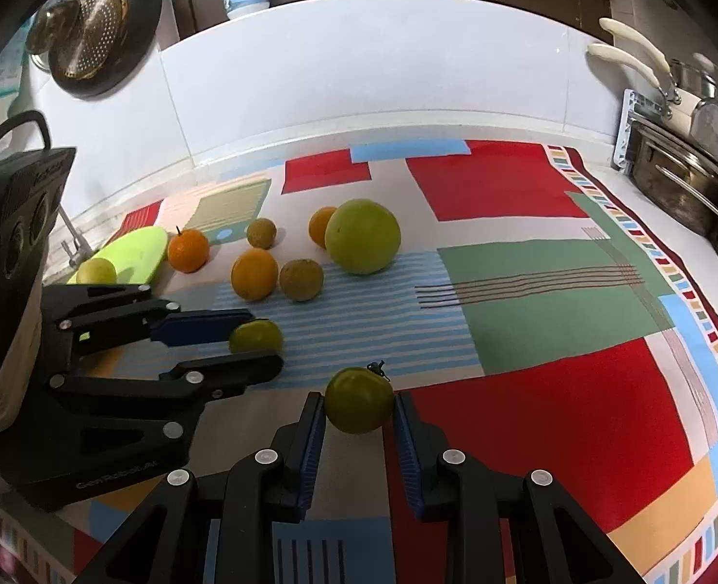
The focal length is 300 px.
<question>Less than 10 centimetres between the lens and the point at x=392, y=316?</question>
<answer>no</answer>
<question>How far is the point at x=289, y=465 away from the point at x=422, y=109, in cm?</question>
<answer>About 43.1 centimetres.</answer>
<question>Can you tell how far the point at x=279, y=412 is from the camera, in cm?</question>
<answer>13.8 centimetres.</answer>
